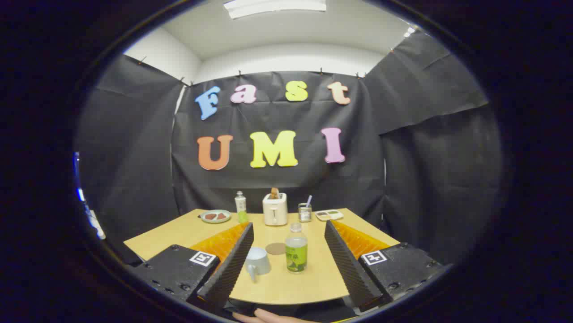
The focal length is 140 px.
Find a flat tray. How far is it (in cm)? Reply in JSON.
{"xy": [329, 215], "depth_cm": 75.1}
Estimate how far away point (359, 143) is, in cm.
103.3
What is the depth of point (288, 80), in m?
1.033
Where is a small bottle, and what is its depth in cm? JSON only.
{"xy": [241, 204], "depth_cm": 69.9}
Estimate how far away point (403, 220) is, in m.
0.698
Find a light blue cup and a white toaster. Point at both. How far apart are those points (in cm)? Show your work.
Light blue cup: at (257, 262), depth ~ 27.1 cm
White toaster: at (274, 209), depth ~ 66.6 cm
Difference across the image ~ 3.1 cm
Depth difference = 66.6 - 27.1 = 39.5 cm
Distance = sqrt(difference across the image**2 + depth difference**2) = sqrt(3.1**2 + 39.5**2) = 39.6 cm
